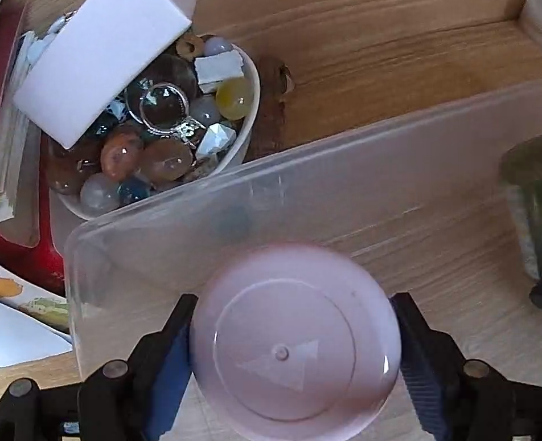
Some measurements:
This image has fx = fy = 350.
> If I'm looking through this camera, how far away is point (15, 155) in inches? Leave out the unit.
4.1
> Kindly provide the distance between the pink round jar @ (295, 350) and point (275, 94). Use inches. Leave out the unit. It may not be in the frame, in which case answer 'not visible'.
5.7
